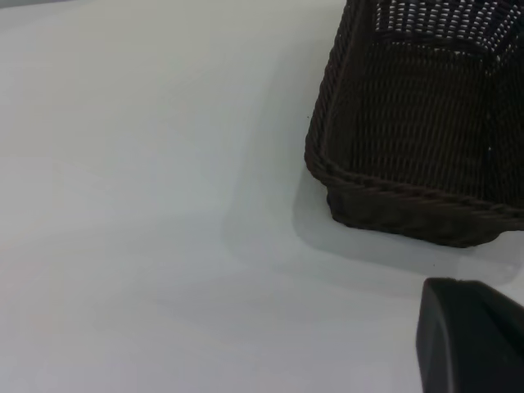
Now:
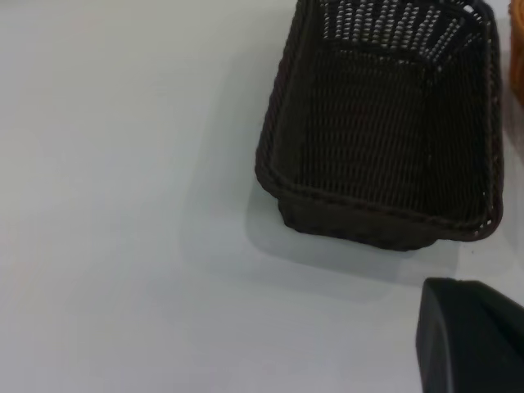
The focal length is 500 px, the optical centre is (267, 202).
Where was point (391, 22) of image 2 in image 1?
[447, 11]
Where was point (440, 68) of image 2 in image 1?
[499, 58]
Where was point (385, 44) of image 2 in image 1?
[440, 34]
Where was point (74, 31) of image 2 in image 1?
[125, 31]
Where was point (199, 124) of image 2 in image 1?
[246, 119]
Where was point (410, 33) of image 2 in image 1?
[467, 22]
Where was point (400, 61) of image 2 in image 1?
[456, 52]
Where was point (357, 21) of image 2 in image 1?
[411, 11]
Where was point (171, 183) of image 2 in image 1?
[218, 177]
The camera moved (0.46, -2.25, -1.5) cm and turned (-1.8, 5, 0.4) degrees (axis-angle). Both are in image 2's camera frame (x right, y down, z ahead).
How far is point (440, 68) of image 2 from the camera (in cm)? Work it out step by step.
In image 1: (499, 58)
Lens distortion: small
Without the rotation = (499, 58) rotated by (1.8, -5, -0.4) degrees = (449, 45)
Disparity in y = 45 - 68 = -23 px
Pixels from centre = 45 - 202 = -157 px
Depth = (focal length × move down - pixels from centre × move ahead) / disparity = (500 × (-2.25) - (-157) × (-1.5)) / (-23) = (-1125 - 235.5) / (-23) = -1360.5 / (-23) = 59.2 cm
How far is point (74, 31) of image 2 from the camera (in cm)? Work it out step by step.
In image 1: (125, 31)
Lens distortion: small
Without the rotation = (125, 31) rotated by (1.8, -5, -0.4) degrees = (73, 9)
Disparity in y = 9 - 31 = -22 px
Pixels from centre = 9 - 202 = -193 px
Depth = (focal length × move down - pixels from centre × move ahead) / disparity = (500 × (-2.25) - (-193) × (-1.5)) / (-22) = (-1125 - 289.5) / (-22) = -1414.5 / (-22) = 64.3 cm
